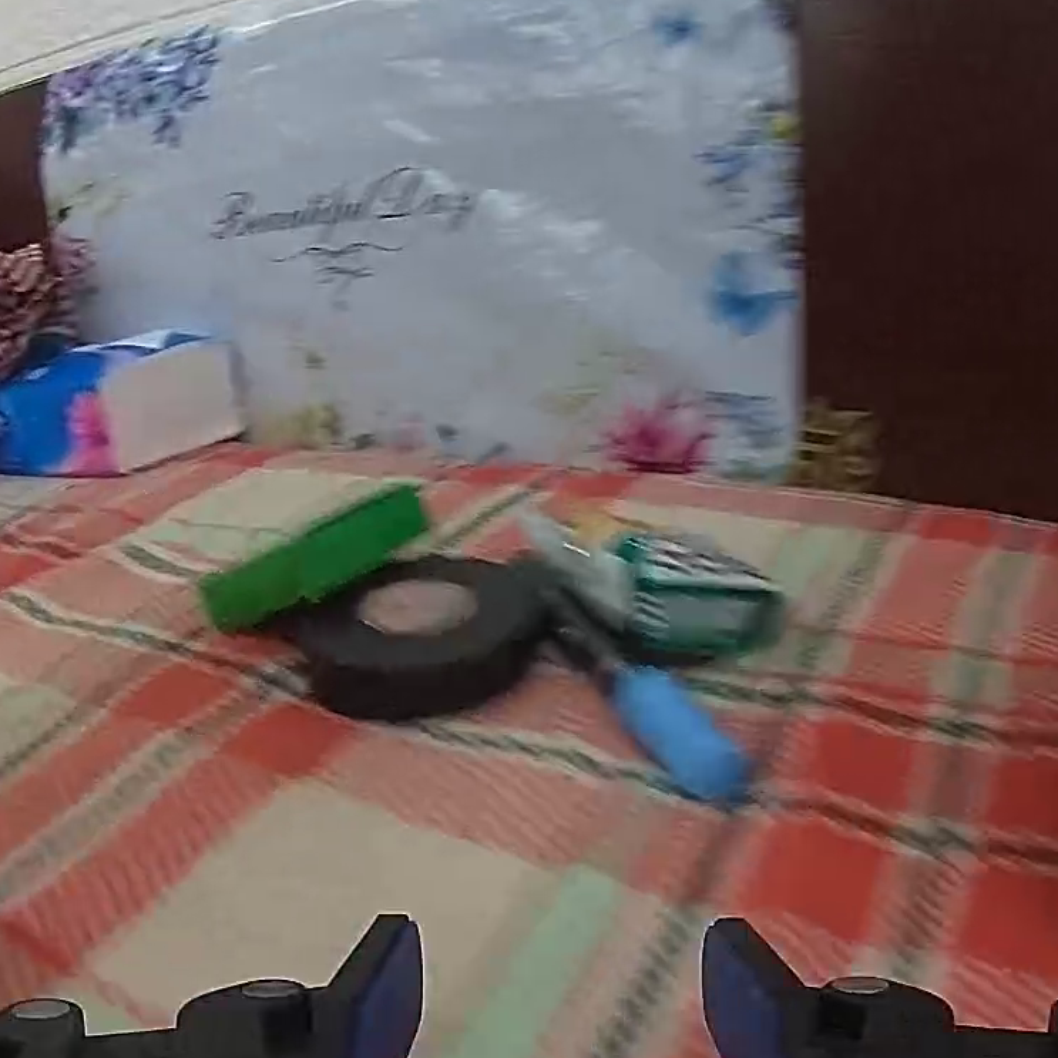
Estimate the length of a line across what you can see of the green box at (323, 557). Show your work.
True span ~ 8.2 cm
Opposite edges: (208, 617), (423, 506)
Span in pixels = sqrt((423 - 208)**2 + (617 - 506)**2) = 242 px
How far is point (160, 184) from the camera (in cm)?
53.9
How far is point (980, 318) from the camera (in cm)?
40.0
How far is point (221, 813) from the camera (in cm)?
26.1
